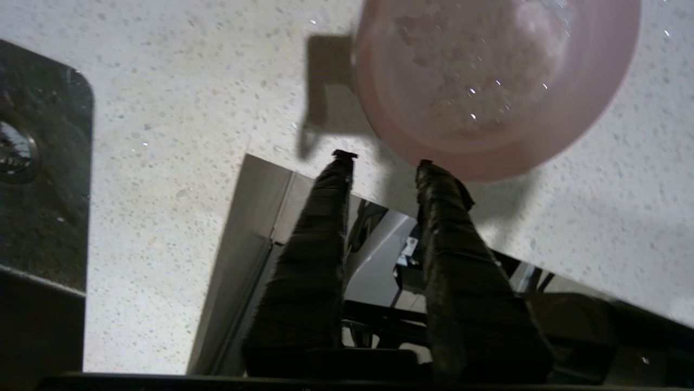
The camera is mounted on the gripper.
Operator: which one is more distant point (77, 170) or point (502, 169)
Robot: point (77, 170)
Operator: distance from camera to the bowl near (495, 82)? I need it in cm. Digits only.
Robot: 20.0
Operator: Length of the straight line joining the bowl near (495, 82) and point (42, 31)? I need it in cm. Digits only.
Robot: 25.9
